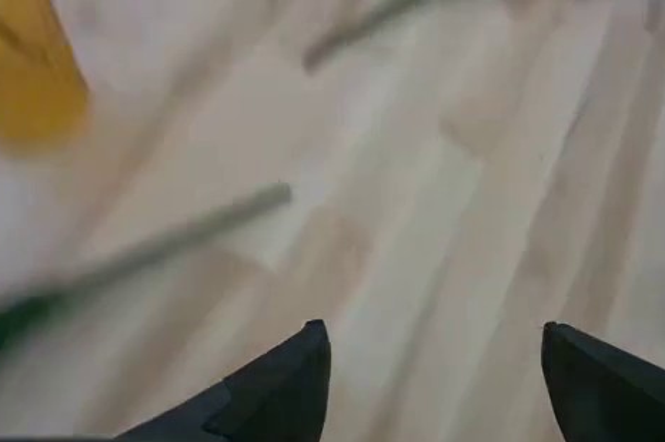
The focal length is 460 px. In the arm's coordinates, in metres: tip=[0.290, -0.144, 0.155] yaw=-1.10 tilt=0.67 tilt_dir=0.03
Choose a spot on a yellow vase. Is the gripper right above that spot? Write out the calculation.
Yellow vase: pixel (10, 84)
Spot straight below the gripper: (321, 363)
Gap right in the image ≈ -0.150 m
Gap up in the image ≈ 0.118 m
Image right, in the arm's axes = (cos(yaw), sin(yaw)) = (cos(-1.10), sin(-1.10)) = (0.454, -0.891)
Image up, in the arm's axes = (-sin(yaw), cos(yaw)) = (0.891, 0.454)
Move = gap right · image right + gap up · image up = -0.150 · (0.454, -0.891) + 0.118 · (0.891, 0.454) = (0.037, 0.187) m
New position = tip + move = (0.290, -0.144) + (0.037, 0.187) = (0.327, 0.043) m
Length of the move = √(0.037² + 0.187²) = 0.191 m
Lined up (within 0.02 m)? 0.191 ≥ 0.02, so no
